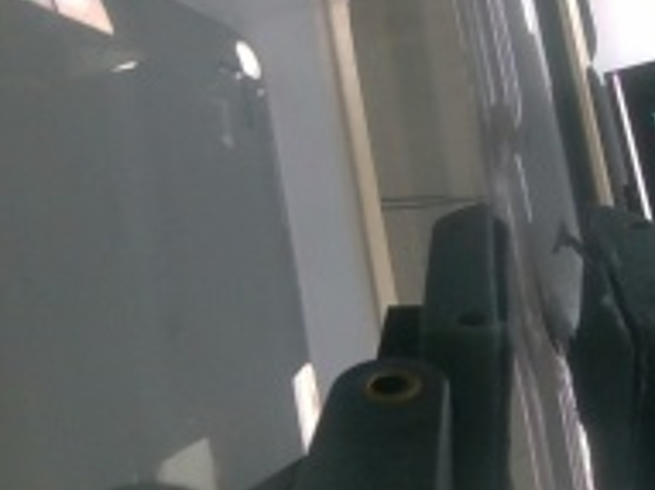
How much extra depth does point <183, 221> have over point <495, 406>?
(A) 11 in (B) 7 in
B
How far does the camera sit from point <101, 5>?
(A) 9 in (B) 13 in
A
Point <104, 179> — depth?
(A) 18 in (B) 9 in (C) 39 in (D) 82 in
B
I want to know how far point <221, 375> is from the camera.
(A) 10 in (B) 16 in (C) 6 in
A
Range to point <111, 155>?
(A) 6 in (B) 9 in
B
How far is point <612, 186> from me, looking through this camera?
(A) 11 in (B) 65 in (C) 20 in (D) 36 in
B
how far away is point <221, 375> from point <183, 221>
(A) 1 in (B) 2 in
B
